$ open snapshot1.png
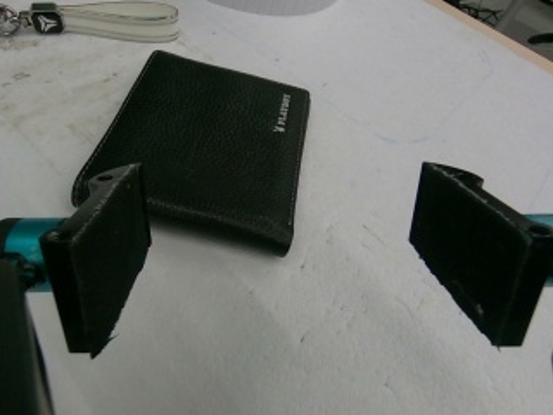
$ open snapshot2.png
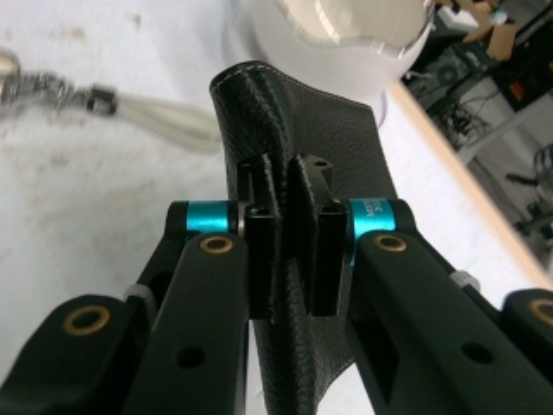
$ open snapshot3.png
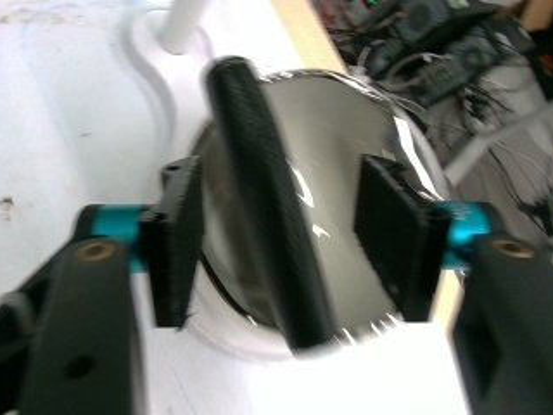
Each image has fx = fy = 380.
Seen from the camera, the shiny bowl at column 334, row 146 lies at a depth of 183 mm.
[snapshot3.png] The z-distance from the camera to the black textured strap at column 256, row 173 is 119 mm.
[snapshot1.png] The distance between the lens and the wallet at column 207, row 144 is 183 mm.
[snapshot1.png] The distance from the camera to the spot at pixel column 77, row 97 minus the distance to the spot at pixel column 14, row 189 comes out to 39 mm.
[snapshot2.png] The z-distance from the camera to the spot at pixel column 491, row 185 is 1827 mm.
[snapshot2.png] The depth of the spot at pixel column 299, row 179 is 107 mm.
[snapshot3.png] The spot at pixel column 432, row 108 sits 1592 mm from the camera.
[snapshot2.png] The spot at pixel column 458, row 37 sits 1547 mm from the camera.
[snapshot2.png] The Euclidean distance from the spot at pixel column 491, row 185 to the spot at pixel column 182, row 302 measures 2042 mm.
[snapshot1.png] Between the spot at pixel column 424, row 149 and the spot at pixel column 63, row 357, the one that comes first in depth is the spot at pixel column 63, row 357.
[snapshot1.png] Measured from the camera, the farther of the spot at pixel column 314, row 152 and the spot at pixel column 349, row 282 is the spot at pixel column 314, row 152.
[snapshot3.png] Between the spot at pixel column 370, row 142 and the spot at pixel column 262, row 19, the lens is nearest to the spot at pixel column 370, row 142.
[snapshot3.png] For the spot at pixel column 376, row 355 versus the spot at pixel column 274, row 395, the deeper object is the spot at pixel column 376, row 355.
